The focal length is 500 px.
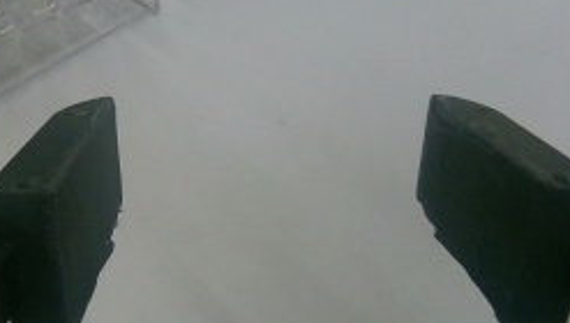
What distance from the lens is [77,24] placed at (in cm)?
25.8

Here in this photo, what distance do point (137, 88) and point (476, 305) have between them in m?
0.179

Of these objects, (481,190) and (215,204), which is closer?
(481,190)

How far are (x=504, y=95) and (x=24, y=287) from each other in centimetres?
24.3

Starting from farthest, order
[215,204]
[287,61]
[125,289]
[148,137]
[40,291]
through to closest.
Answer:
[287,61]
[148,137]
[215,204]
[125,289]
[40,291]

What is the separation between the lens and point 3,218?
0.221 feet

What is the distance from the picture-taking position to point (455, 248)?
96 millimetres

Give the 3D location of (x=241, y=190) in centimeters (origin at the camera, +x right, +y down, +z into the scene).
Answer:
(-1.9, 1.2, 21.5)

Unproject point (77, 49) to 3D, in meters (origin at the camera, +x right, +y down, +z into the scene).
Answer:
(-0.115, -0.062, 0.264)

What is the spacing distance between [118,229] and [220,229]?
0.041 metres

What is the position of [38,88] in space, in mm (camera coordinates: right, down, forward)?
(-128, -38, 247)

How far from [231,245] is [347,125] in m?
0.082

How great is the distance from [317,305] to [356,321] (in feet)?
0.047

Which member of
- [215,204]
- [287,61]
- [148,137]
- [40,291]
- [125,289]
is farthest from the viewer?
[287,61]

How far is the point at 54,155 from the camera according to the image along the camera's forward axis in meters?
0.075

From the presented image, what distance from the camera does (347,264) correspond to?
0.644 feet

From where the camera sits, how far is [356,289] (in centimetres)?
19.0

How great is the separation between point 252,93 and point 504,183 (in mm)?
181

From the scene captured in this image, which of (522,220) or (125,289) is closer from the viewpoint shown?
(522,220)

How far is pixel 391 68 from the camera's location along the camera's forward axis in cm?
26.7

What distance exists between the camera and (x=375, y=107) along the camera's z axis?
0.818ft

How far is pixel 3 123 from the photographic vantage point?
9.13 inches

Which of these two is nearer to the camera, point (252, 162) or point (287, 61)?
point (252, 162)
